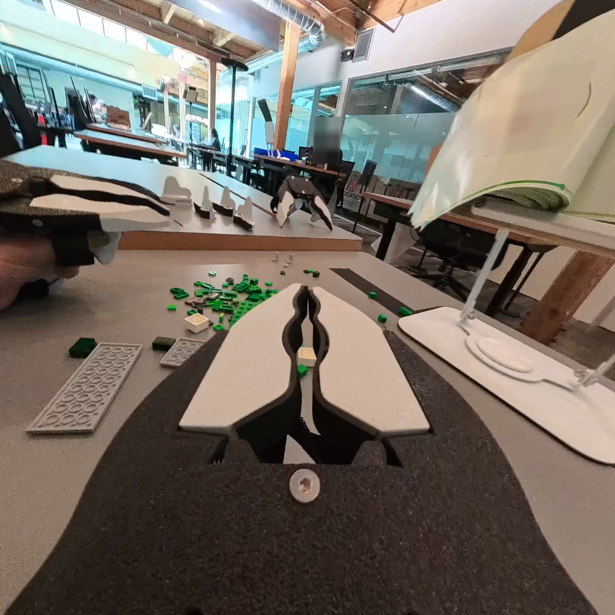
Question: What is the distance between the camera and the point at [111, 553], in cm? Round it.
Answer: approximately 4 centimetres

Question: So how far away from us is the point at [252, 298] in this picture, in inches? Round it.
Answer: approximately 13 inches

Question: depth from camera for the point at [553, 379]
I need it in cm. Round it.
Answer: approximately 29 centimetres

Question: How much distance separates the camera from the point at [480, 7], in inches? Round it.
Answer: approximately 121 inches

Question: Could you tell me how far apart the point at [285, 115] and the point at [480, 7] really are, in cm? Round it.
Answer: approximately 289 centimetres

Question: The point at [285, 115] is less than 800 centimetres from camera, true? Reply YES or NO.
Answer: YES

